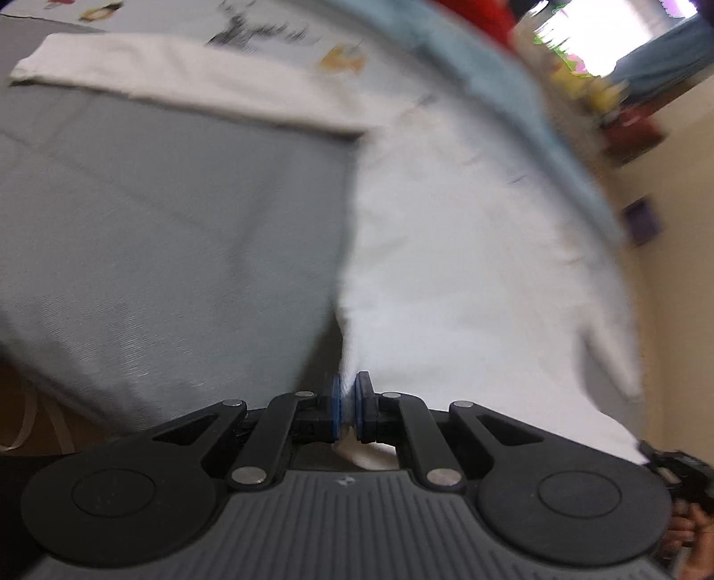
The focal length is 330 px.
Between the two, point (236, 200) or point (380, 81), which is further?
point (380, 81)

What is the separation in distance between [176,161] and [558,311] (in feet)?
1.962

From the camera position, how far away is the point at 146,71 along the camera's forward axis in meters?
0.252

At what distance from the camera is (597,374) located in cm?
55.1

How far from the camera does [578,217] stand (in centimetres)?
80.4

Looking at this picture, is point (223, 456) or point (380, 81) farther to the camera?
point (380, 81)

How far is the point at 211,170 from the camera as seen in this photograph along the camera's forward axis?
10.34 inches

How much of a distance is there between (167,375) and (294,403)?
0.145m

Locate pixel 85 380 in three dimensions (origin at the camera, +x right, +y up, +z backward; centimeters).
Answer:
(-17.5, -5.3, -16.4)

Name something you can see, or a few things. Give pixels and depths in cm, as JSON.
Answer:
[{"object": "white long-sleeved garment", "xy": [469, 249], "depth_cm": 41.0}]

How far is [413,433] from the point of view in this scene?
80 mm

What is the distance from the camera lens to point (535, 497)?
0.161ft

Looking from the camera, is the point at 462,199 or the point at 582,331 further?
the point at 582,331

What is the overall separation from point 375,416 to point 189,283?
0.182m

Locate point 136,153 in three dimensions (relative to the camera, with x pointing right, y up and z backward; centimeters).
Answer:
(-18.7, 12.9, -22.8)

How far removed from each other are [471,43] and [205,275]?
839 mm

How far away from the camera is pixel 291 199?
0.297 m

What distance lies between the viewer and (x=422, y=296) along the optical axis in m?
0.336
